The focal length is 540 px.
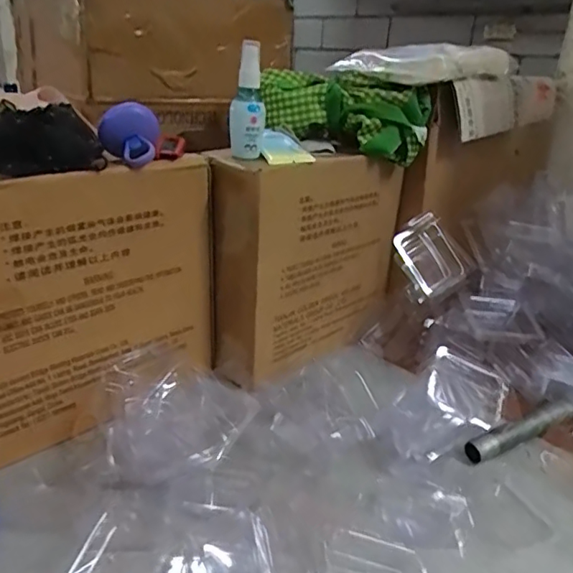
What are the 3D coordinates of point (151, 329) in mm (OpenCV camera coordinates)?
(-152, 48, 605)

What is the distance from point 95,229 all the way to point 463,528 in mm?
439

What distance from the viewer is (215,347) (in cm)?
68.0

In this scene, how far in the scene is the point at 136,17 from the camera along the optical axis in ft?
2.362

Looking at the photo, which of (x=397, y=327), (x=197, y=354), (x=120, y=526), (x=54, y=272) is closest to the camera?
(x=120, y=526)

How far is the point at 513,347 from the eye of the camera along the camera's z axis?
2.231ft

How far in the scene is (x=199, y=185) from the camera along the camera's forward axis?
596mm

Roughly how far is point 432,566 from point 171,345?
1.168 feet

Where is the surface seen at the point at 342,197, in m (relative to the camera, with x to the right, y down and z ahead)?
(0.071, -0.111, 0.676)

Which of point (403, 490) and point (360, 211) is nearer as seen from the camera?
point (403, 490)

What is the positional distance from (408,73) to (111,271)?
41.7 centimetres

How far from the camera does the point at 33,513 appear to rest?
47.4cm

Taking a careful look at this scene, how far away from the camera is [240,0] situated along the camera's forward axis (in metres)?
0.809

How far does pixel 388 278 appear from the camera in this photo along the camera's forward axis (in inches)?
32.08

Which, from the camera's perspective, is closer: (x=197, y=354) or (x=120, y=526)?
(x=120, y=526)

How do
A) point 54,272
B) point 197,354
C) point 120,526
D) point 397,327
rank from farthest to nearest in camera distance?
1. point 397,327
2. point 197,354
3. point 54,272
4. point 120,526

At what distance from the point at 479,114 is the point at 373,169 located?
6.50 inches

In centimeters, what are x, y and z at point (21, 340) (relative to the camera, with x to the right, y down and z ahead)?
(-24.4, 5.0, 49.8)

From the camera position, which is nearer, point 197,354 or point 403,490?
point 403,490

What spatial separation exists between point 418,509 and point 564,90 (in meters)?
0.775

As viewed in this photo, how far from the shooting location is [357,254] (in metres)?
0.750

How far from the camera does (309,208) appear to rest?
2.088 ft

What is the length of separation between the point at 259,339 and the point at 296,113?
0.298 m
